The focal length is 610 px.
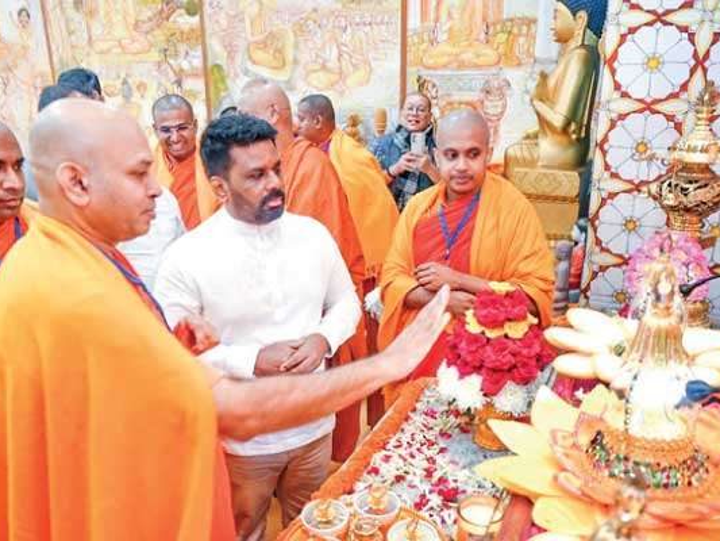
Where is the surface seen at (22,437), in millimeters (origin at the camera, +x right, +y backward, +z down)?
(-810, -1462, 400)

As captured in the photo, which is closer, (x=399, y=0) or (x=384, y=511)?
(x=384, y=511)

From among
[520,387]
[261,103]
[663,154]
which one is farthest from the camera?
[261,103]

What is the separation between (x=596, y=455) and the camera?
135cm

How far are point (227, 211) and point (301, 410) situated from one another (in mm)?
1140

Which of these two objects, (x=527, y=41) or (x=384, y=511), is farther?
(x=527, y=41)

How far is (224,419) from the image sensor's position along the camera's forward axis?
141 cm

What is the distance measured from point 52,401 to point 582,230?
14.5ft

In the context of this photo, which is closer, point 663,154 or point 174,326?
point 174,326

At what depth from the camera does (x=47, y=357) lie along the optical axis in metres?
1.38

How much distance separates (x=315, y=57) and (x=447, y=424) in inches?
184

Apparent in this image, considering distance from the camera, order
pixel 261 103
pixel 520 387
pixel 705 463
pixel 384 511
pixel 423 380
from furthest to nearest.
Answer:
pixel 261 103 > pixel 423 380 > pixel 520 387 > pixel 384 511 > pixel 705 463

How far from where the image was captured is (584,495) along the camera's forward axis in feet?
4.16

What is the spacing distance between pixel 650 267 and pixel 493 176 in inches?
69.9

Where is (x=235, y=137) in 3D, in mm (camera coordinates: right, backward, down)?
(-464, -2278, -497)

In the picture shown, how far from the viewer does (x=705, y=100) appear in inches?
92.5

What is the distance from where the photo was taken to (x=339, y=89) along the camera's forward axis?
5.91 meters

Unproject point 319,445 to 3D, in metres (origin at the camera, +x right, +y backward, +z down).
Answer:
(-0.16, -2.44, 0.70)

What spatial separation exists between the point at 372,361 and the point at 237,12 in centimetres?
556

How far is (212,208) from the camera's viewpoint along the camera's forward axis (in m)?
4.03

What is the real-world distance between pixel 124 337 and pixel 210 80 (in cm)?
560

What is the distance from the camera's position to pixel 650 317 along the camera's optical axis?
1.30 metres

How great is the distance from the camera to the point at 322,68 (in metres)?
5.96
